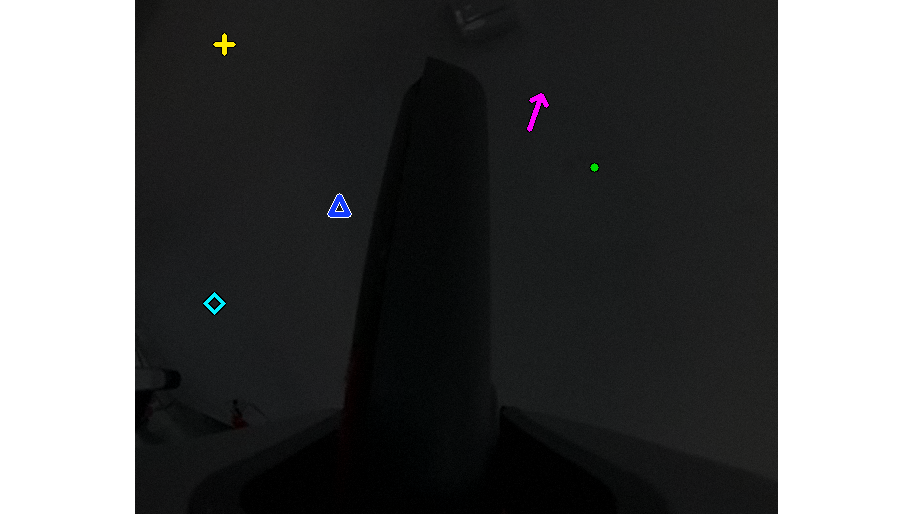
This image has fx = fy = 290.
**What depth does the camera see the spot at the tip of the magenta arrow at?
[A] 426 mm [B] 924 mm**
A

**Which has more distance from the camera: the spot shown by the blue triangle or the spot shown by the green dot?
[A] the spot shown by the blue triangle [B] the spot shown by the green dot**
A

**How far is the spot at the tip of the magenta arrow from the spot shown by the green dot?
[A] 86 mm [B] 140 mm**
B

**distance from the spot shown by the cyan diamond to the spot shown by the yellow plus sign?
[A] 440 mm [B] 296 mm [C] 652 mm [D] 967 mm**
D

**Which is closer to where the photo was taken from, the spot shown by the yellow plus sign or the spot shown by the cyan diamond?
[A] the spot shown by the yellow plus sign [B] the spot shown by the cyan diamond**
A

